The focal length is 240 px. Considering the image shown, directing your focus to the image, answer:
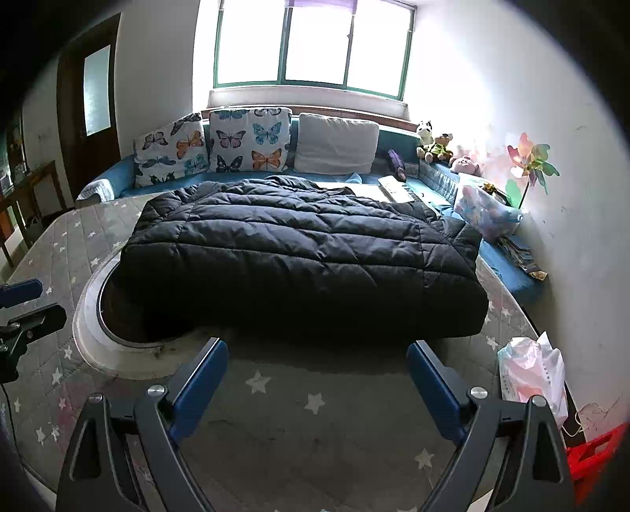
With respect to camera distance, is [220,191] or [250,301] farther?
[220,191]

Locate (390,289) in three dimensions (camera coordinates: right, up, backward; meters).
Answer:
(0.067, -0.018, -0.214)

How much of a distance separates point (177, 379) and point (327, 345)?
0.187 m

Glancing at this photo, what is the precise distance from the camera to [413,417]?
0.187 metres

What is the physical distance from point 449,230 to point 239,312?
0.262 m

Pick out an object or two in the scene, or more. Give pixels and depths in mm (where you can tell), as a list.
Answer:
- crumpled plastic bag (532, 370)
- blue bench (114, 185): 1087 mm
- paper pinwheel (532, 166)
- jacket (299, 256): 221 mm

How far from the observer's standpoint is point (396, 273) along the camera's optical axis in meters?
0.218

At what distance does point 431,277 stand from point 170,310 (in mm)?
269

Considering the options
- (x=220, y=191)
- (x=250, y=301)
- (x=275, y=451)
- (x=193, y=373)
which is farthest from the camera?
(x=220, y=191)

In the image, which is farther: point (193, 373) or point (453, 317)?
point (453, 317)

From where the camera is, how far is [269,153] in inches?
56.89

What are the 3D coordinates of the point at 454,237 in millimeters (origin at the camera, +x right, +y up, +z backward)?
(168, 40, -261)

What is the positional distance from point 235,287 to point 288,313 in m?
0.053

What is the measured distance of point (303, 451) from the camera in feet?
0.517

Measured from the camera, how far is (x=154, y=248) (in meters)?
0.209

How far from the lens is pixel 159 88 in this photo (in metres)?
1.110

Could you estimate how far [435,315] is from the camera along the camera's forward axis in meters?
0.217

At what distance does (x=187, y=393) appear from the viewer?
0.070 metres
